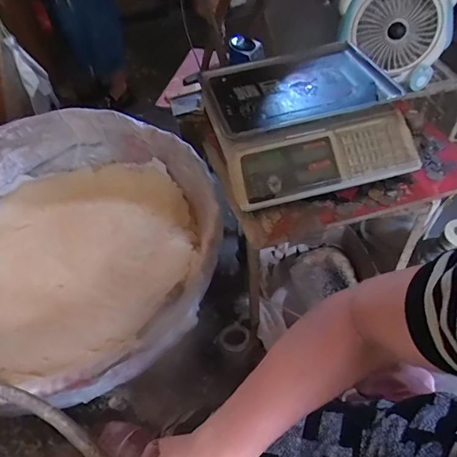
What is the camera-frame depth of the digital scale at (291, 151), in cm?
79.0
